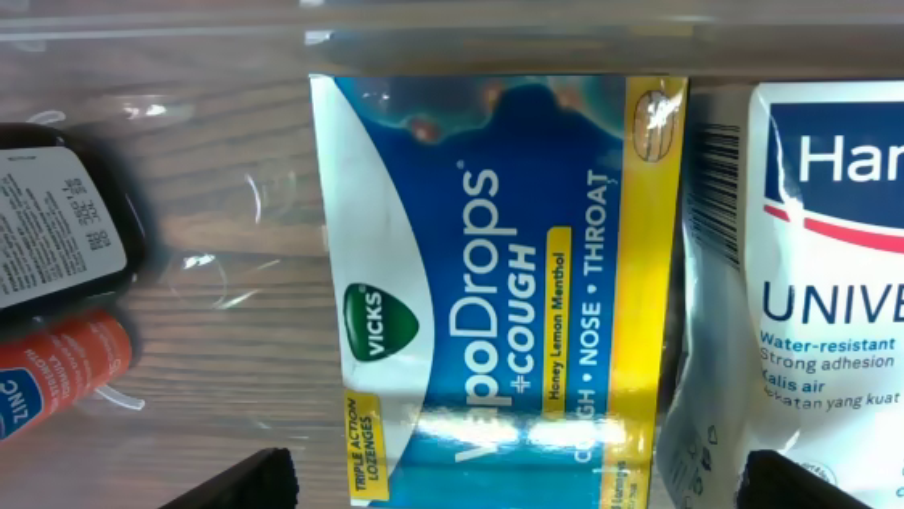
The gripper is lined up with the bottle near (x=73, y=248) once it moves 11.9 centimetres left and 2.2 centimetres up.
Projected onto the approach axis, the distance from the fingertips to the bottle near (x=73, y=248) comes to 6.0 centimetres.
